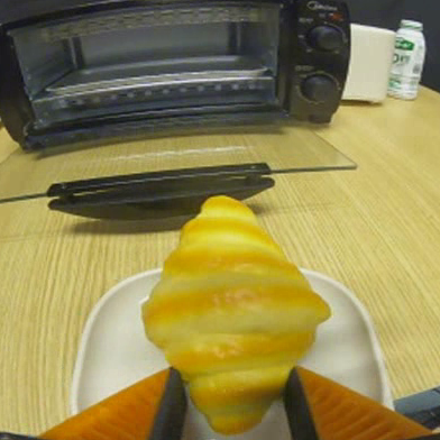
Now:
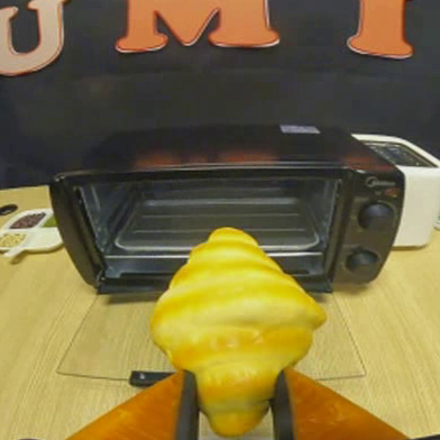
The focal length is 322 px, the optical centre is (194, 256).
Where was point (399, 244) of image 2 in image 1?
[351, 96]
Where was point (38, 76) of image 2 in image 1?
out of view
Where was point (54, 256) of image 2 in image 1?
out of view
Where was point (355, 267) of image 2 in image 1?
[311, 90]
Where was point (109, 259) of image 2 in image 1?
[38, 104]
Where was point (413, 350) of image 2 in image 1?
[398, 181]
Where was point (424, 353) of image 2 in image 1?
[412, 186]
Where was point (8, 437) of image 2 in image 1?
out of view
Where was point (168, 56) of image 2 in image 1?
out of view
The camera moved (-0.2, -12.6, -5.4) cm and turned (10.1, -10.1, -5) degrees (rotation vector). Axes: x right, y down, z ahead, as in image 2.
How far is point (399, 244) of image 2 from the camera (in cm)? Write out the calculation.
Match in image 1: (351, 96)
Lens distortion: too large to triangulate
Depth ≈ 41.6 cm
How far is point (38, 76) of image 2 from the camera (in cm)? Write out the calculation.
Match in image 1: out of view, so can't triangulate
Depth ≈ 73.9 cm
